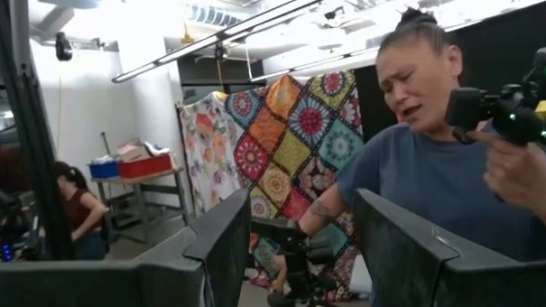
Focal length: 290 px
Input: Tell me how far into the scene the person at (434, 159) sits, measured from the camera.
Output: approximately 0.52 metres
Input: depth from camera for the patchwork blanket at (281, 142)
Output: approximately 2.15 metres
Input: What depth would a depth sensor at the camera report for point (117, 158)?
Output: approximately 3.31 metres
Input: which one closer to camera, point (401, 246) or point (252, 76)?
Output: point (401, 246)
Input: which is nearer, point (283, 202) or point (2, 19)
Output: point (2, 19)
